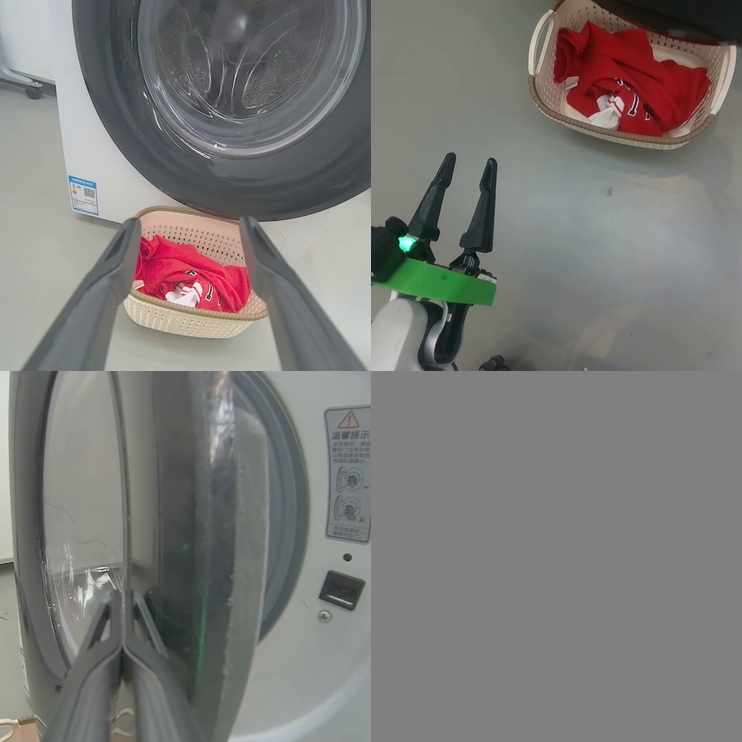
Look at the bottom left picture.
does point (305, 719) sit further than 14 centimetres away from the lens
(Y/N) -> Y.
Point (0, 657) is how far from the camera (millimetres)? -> 762 millimetres.
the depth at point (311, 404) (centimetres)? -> 23.0 centimetres.
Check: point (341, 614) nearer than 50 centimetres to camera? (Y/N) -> Y.
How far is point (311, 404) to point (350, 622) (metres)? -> 0.140 metres.
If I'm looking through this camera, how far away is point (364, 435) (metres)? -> 0.219 metres.
